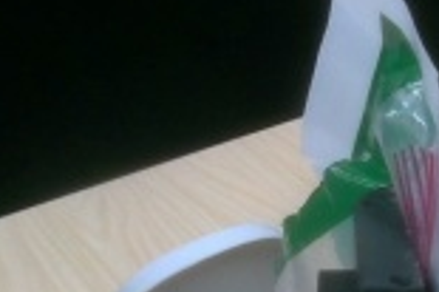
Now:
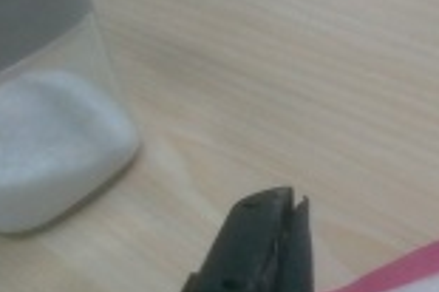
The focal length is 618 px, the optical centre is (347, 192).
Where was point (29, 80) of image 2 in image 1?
out of view
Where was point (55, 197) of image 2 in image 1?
out of view
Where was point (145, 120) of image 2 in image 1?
out of view
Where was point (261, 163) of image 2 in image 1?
out of view
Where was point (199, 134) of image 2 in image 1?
out of view
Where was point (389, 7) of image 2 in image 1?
out of view
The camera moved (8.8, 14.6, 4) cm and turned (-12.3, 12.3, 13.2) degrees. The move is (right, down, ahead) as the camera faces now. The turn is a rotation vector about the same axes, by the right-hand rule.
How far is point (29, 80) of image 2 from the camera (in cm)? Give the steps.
Same point in image 1: out of view, so can't triangulate
Depth ≈ 20.0 cm
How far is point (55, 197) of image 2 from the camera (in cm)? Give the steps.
Same point in image 1: out of view, so can't triangulate
Depth ≈ 22.7 cm
